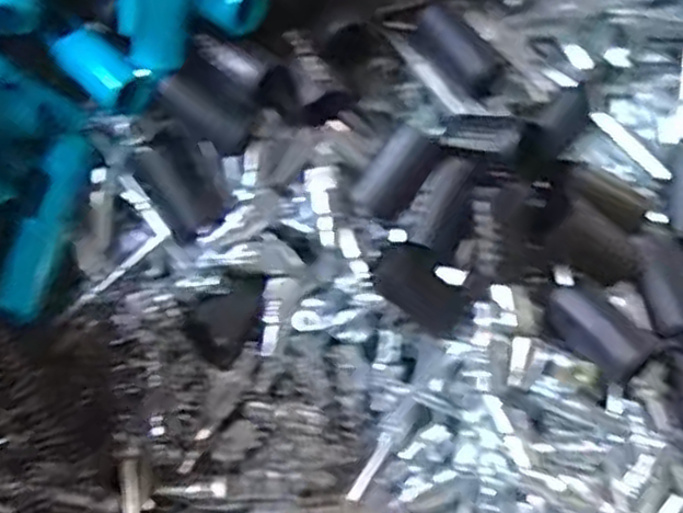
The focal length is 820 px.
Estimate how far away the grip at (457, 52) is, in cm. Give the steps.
Edges: (418, 13), (496, 81)
Physical size ≈ 7.0 cm
Apparent size = √((496 - 418)² + (81 - 13)²) = 103 px
Distance = focal length · physical size / apparent size = 820 · 7.0 / 103 = 55.7 cm
